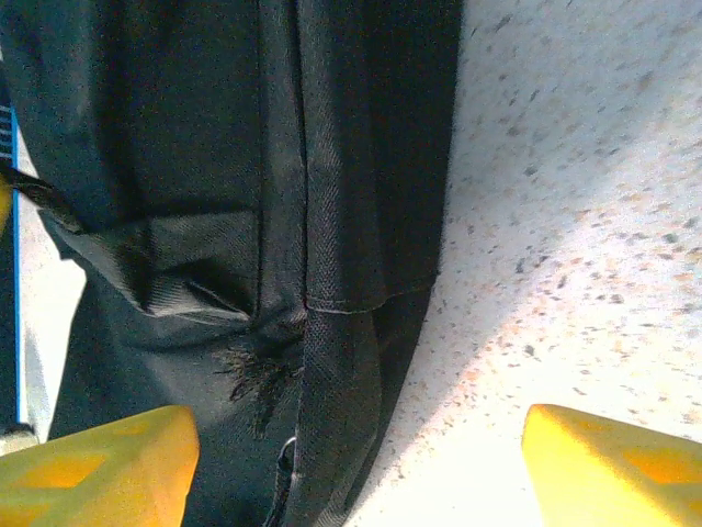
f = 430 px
**What is the distance between the camera and the point at x=596, y=456? Answer in inches.**
2.6 inches

**In terms of distance from the camera, by what margin does the point at x=450, y=372 exceed the point at x=579, y=214? Answer in inches.**
1.3 inches

**The point at x=520, y=57 — depth? Answer in inches.**
6.5 inches

**What depth does the camera see the point at x=581, y=234 at? Answer in inches.**
5.9 inches

**Is the point at x=672, y=301 more than 7 inches from where the picture was taken?**
No

**How much distance separates the camera from the point at x=607, y=226? Answer in inches.**
5.7 inches

**Tell me how far it is between the point at x=672, y=301 and the point at x=607, y=226. Answer in inches.**
1.2 inches

